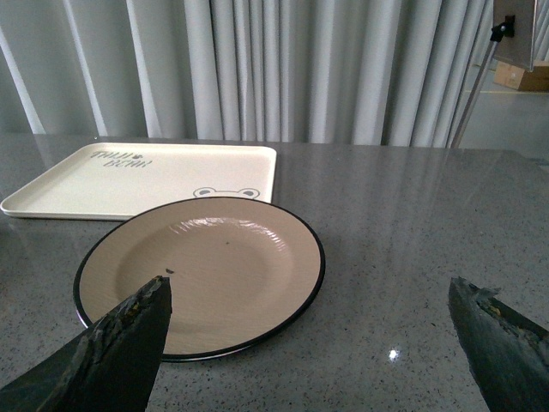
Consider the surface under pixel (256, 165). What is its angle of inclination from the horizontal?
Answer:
around 1 deg
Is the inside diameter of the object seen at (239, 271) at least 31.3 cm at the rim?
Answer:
no
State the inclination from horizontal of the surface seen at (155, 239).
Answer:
around 35 deg
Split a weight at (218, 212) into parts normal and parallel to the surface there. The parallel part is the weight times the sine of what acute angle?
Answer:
around 35 deg
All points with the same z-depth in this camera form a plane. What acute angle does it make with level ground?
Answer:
around 60 deg
